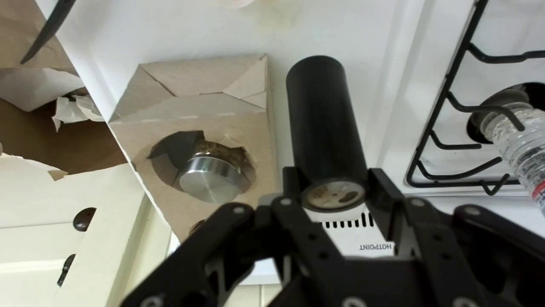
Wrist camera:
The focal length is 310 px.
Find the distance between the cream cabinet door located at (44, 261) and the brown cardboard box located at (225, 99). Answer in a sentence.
The distance is about 0.67 m.

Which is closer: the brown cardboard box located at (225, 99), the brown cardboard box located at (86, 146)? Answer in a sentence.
Pretty sure it's the brown cardboard box located at (225, 99).

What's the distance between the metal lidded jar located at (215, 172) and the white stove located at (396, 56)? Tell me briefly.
Close to 0.18 m.

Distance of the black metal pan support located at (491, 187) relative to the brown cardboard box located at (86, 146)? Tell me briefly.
Around 0.67 m.

